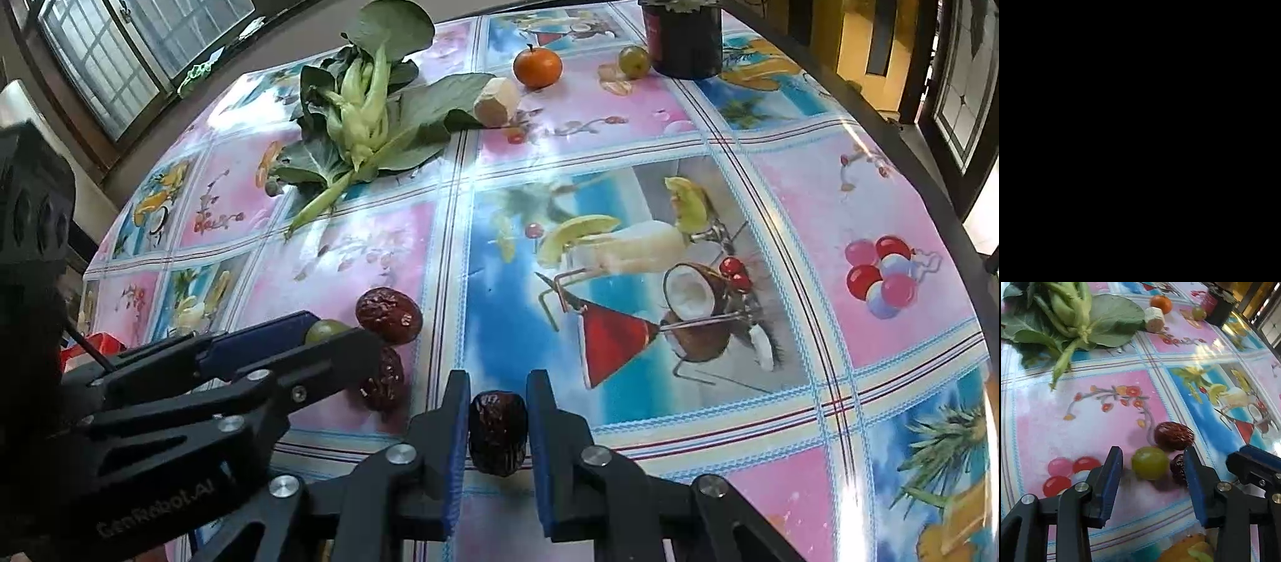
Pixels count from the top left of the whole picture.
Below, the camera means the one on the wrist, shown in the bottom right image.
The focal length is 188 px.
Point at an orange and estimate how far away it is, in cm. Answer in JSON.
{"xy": [1161, 304], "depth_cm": 23.0}
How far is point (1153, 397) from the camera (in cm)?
16.1
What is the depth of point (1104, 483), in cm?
8.1
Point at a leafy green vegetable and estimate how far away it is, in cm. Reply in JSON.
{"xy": [1064, 309], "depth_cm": 14.8}
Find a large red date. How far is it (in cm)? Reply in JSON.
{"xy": [1174, 436], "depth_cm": 12.9}
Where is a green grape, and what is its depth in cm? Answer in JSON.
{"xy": [1149, 462], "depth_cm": 11.3}
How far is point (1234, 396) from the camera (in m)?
0.19
